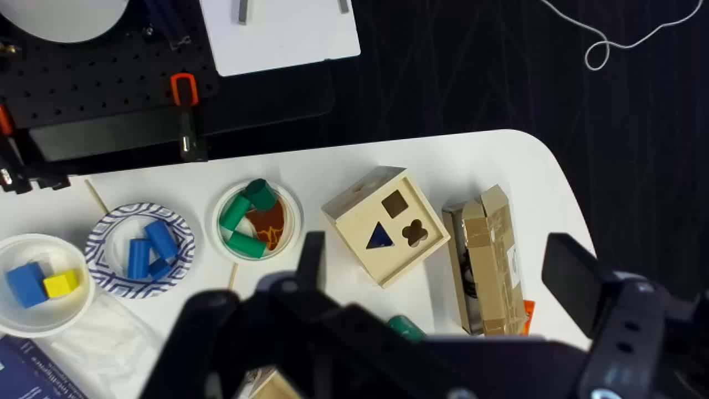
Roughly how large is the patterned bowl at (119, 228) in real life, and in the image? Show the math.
Physical size ~ 15.1 cm
Edges: (139, 203), (139, 297)
Size in pixels = 297 - 203 = 94 px
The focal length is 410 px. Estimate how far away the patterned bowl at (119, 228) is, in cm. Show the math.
Depth = focal length * physical size / size in pixels = 410 * 15.1 / 94 = 65.9 cm
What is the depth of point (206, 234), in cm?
70.1
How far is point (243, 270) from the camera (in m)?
0.731
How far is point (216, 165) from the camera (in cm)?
69.8
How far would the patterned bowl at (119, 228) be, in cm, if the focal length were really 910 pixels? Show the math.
Depth = focal length * physical size / size in pixels = 910 * 15.1 / 94 = 146.2 cm
